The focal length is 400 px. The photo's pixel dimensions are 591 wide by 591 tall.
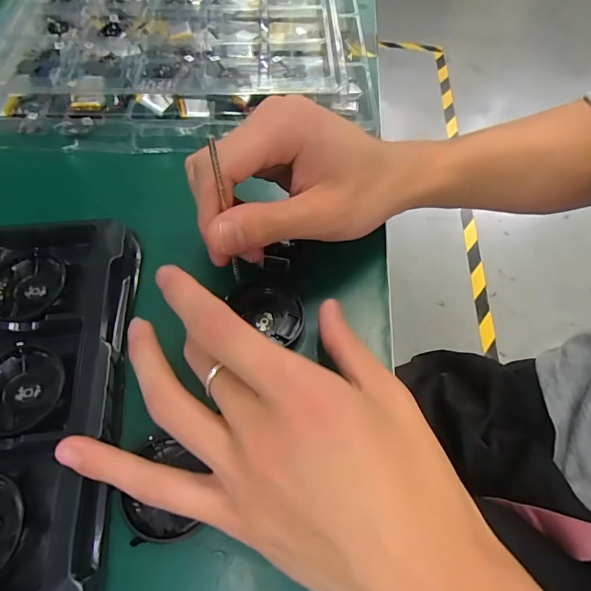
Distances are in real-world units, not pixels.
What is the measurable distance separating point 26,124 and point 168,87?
109 mm

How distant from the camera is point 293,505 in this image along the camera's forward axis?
139 mm

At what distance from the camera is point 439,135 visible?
1.63 m

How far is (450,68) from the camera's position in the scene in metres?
1.76

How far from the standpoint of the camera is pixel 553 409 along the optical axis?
366mm

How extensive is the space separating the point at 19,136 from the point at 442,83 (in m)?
1.81

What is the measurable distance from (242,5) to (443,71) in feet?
5.47

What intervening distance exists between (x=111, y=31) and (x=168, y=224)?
0.660ft

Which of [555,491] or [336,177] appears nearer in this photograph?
[336,177]

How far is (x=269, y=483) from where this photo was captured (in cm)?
14.2

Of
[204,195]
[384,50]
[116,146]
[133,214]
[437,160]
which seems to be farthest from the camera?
[384,50]

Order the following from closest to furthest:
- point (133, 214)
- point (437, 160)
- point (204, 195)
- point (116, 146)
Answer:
point (204, 195)
point (437, 160)
point (133, 214)
point (116, 146)

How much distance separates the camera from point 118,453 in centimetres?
16.2

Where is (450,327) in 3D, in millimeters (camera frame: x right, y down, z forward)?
(427, 91, 1121)

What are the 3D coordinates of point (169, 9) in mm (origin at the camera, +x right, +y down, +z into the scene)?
(-111, -251, 359)

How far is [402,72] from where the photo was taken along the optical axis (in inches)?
67.67

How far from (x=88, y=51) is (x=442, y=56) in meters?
1.89

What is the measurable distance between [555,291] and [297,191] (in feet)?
4.11

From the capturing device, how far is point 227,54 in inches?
12.81

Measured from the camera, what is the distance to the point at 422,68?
175.4 cm

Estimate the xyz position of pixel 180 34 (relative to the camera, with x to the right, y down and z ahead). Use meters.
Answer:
(-0.100, -0.226, 0.352)

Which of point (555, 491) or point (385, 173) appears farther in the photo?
point (555, 491)

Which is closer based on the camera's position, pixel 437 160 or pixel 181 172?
pixel 437 160
